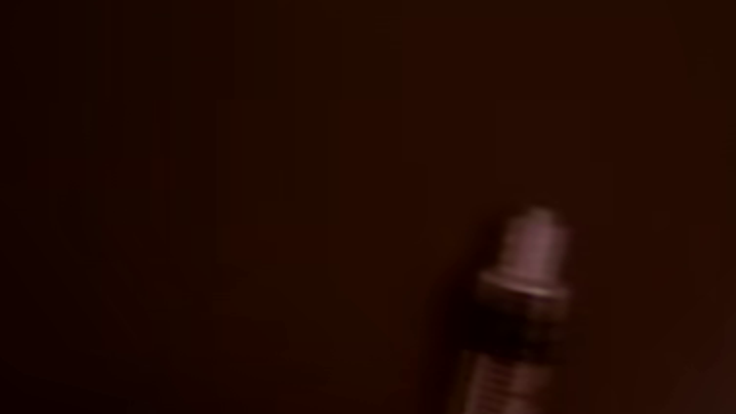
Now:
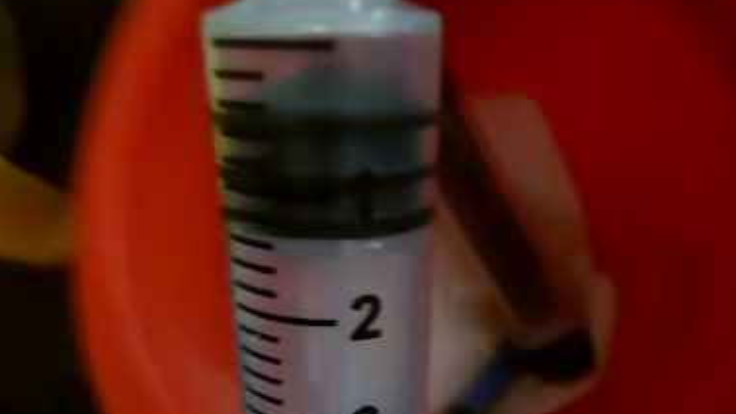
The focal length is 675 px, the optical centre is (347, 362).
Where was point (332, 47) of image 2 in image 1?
moved
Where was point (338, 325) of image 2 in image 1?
moved
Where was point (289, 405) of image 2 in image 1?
moved
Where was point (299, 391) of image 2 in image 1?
moved
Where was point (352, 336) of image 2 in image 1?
moved
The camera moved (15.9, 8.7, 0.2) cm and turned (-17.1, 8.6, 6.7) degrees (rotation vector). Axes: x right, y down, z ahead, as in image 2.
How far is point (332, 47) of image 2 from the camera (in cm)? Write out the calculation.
Same point in image 1: it moved, so can't triangulate
Estimated depth ≈ 7.0 cm
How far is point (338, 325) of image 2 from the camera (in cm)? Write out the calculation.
Same point in image 1: it moved, so can't triangulate
Estimated depth ≈ 8.2 cm
